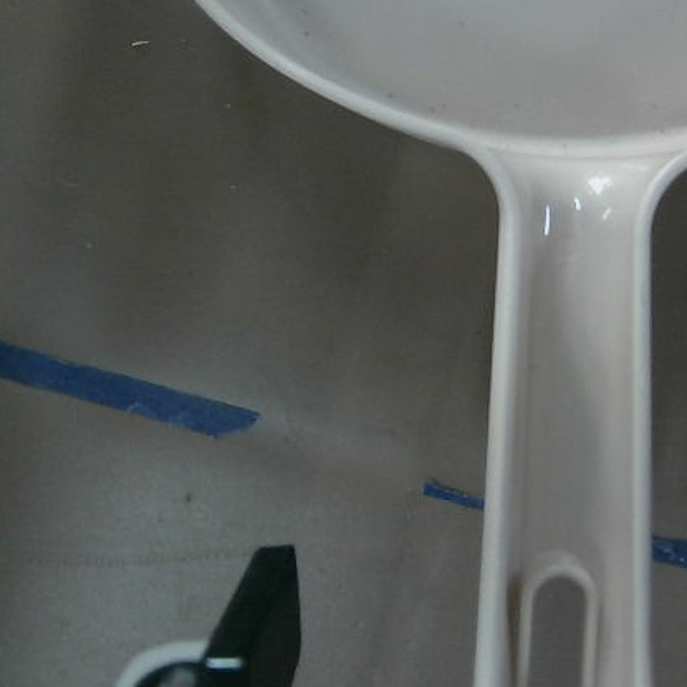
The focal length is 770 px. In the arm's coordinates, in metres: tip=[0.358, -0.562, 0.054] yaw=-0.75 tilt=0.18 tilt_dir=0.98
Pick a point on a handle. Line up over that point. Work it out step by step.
Handle: at (568, 505)
Going straight down, the gripper lands at: (502, 567)
Error right in the picture ≈ 0.011 m
Error up in the picture ≈ 0.016 m
Picture right, in the arm's axes = (cos(yaw), sin(yaw)) = (cos(-0.75), sin(-0.75)) = (0.732, -0.682)
Picture up, in the arm's axes = (-sin(yaw), cos(yaw)) = (0.682, 0.732)
Move = error right × picture right + error up × picture up = 0.011 × (0.732, -0.682) + 0.016 × (0.682, 0.732) = (0.019, 0.004) m
Goal = tip + move = (0.358, -0.562) + (0.019, 0.004) = (0.377, -0.558) m
Length of the move = √(0.019² + 0.004²) = 0.019 m
Lined up already (within 0.02 m)? 0.019 < 0.02, so yes
